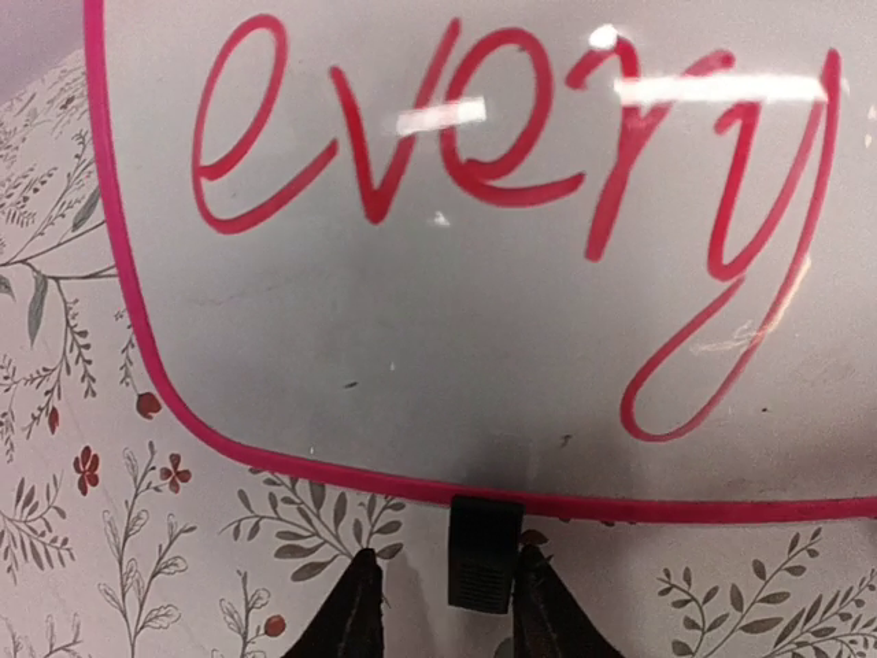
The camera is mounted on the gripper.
- Is the whiteboard at pixel (530,252) currently to the left of your hand?
a. No b. Yes
- a.
- Measured directly from the gripper's fingertips, is the red handwriting at pixel (476,177) at most 0.12 m away?
a. Yes b. No
- a.
